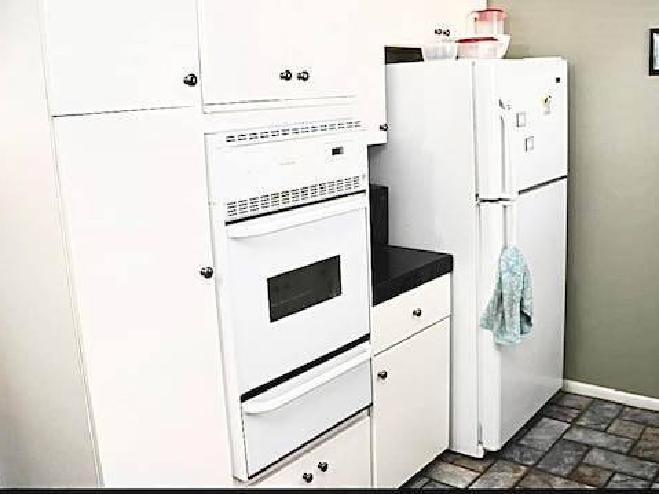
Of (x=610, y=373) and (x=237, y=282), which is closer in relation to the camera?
(x=237, y=282)

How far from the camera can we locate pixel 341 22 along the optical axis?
2.42m

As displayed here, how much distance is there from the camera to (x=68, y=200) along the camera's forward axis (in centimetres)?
165

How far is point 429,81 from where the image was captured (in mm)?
2742

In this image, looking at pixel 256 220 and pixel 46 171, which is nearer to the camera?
pixel 46 171

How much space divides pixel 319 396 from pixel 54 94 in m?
1.19

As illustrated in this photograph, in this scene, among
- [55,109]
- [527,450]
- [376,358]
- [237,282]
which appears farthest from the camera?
[527,450]

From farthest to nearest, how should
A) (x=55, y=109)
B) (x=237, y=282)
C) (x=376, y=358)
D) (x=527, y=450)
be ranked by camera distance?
(x=527, y=450) → (x=376, y=358) → (x=237, y=282) → (x=55, y=109)

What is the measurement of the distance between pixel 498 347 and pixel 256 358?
3.86 ft

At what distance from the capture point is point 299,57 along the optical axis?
2265 millimetres

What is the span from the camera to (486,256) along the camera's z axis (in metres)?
2.80

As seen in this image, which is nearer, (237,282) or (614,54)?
(237,282)

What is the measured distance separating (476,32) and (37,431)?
233 centimetres

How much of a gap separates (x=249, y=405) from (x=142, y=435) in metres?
0.33

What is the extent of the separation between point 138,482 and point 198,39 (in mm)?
1127

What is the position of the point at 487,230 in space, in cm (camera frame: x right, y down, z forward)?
(59, -6, 277)

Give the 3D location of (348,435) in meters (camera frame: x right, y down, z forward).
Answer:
(0.06, 0.63, 2.47)

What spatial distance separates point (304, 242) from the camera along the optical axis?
2.17m

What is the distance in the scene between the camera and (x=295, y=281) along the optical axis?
217cm

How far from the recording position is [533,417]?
10.8 ft

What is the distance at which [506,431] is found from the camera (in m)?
2.99

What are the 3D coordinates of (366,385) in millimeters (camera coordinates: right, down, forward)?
(125, 468, 2501)

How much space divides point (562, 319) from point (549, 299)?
0.21 metres
